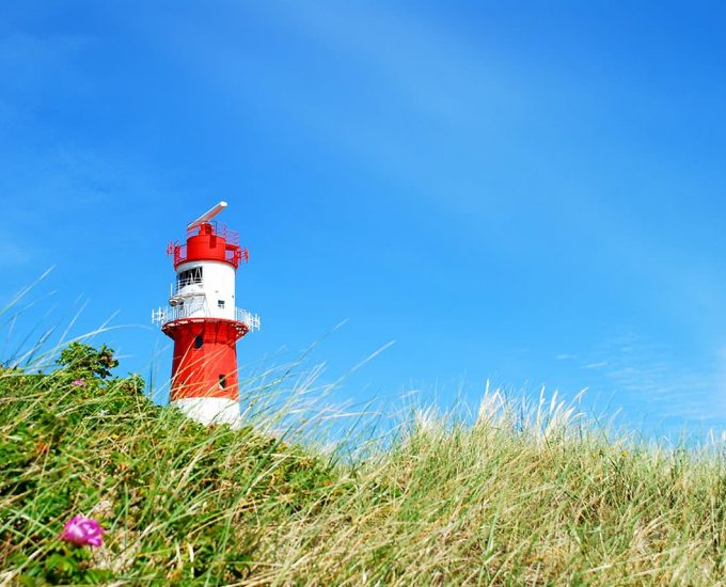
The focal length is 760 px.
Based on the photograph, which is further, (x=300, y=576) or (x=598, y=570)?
(x=598, y=570)

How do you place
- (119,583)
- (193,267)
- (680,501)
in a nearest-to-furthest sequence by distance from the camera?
(119,583) < (680,501) < (193,267)

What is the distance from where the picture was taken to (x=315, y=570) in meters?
3.25

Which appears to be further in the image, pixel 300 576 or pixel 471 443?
pixel 471 443

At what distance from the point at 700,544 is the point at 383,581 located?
98.4 inches

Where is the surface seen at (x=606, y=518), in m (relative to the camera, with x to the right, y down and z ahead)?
(1.64, 1.51, 5.14)

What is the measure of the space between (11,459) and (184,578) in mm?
912

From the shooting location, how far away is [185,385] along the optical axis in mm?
4930

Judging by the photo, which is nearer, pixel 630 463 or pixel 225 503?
pixel 225 503

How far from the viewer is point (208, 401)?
518 centimetres

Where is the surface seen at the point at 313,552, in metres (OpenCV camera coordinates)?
(-0.22, 1.13, 3.33)

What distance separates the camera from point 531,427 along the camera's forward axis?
22.0ft

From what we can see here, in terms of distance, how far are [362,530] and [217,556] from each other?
3.22ft

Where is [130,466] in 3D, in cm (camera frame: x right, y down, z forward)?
(-107, 80, 352)

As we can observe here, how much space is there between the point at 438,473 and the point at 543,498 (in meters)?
0.70

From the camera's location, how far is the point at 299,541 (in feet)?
11.3

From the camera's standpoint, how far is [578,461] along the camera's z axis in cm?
586

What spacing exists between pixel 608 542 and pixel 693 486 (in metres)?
2.13

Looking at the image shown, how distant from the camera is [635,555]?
4324mm

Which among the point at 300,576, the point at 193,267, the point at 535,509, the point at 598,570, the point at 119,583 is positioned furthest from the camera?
the point at 193,267

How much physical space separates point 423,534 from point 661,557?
5.28 ft

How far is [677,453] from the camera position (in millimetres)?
6793

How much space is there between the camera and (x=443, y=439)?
18.6ft
